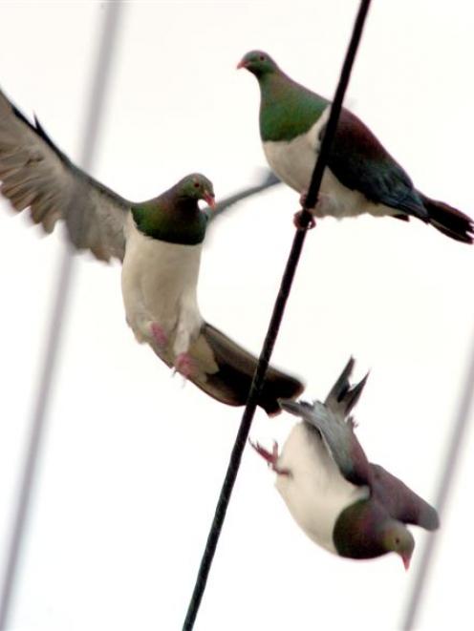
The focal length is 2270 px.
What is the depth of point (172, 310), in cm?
369.2
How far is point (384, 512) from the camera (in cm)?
369.4
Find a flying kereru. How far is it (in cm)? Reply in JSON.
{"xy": [343, 483], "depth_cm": 370.4}
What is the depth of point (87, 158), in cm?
497.8
